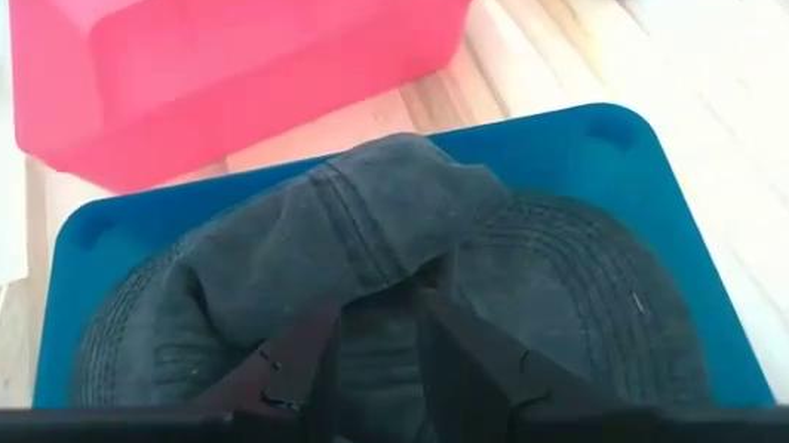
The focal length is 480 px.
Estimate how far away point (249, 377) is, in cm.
6.5
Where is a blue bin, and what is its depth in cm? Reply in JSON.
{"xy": [562, 144], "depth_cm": 20.1}
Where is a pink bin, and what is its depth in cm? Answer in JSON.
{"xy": [223, 40], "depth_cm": 33.7}
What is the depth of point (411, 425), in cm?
13.7
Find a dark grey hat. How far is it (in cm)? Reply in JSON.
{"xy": [372, 255], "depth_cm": 13.6}
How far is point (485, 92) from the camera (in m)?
0.285
